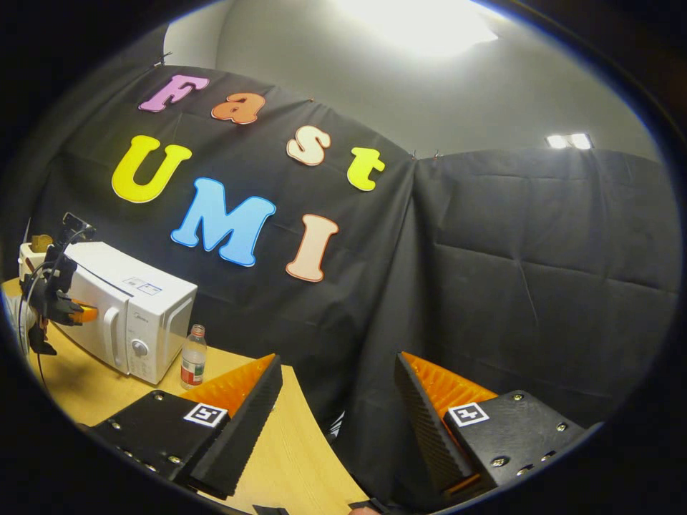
Where along the depth axis is the spot at pixel x=446, y=207, counting from the camera? In centimetres, please.
80.5

Give an estimate of the distance between the spot at pixel x=218, y=325 and the spot at pixel x=487, y=218. In centimetres, please.
106.7

Distance of the spot at pixel x=460, y=307 from the lens? In centimetres, please.
64.6

Using depth, how far is the spot at pixel x=300, y=252 from the spot at pixel x=443, y=343? In centimetres, please.
64.1

What's farther from the viewpoint: the spot at pixel x=218, y=325 or the spot at pixel x=443, y=343?
spot at pixel x=218, y=325

The spot at pixel x=184, y=387 or the spot at pixel x=300, y=252: which one is farther away from the camera?
spot at pixel x=300, y=252

